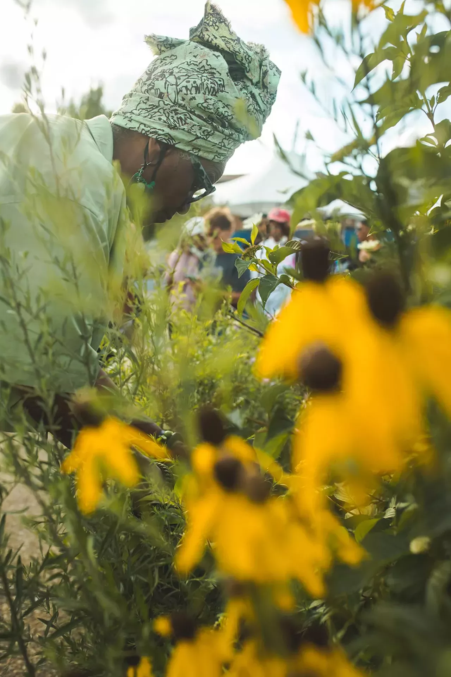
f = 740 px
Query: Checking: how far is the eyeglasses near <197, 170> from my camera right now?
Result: 1.24 metres
